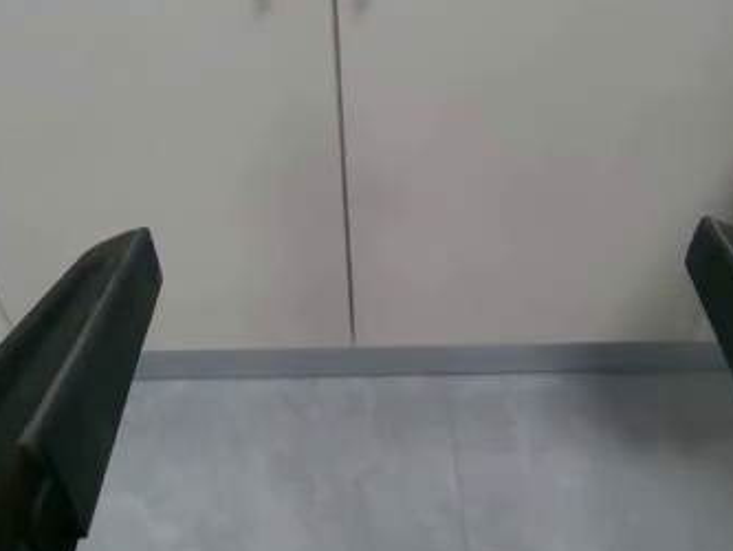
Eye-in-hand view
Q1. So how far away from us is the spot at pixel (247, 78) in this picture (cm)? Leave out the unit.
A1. 67.3

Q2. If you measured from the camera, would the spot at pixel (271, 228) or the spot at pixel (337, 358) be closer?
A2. spot at pixel (271, 228)

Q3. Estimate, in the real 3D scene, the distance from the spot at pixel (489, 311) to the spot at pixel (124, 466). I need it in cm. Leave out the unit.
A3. 50.2

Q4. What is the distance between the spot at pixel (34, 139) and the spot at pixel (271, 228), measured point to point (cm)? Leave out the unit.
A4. 25.2

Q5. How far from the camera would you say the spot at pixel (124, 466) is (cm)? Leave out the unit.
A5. 91.8

